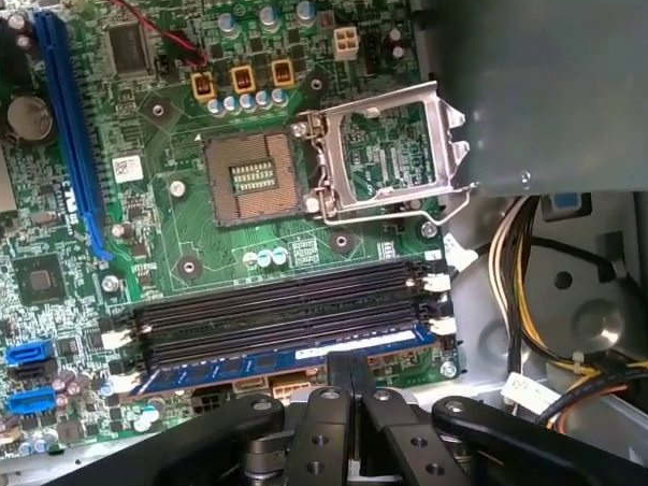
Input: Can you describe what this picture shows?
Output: A black gripper reaches over a green computer motherboard in an open metal case, with an empty processor socket, its metal frame lifted open, memory slots and bundled cables in view.
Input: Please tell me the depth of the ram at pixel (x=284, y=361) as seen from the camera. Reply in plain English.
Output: The camera depth at the ram at pixel (x=284, y=361) is 18.7 centimetres.
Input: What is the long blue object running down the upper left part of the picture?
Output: It is an expansion card slot on the circuit board.
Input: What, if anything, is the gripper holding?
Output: The gripper does not appear to be holding anything, as its black fingers are closed together.
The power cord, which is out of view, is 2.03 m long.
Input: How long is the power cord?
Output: The power cord is 2.03 m long.
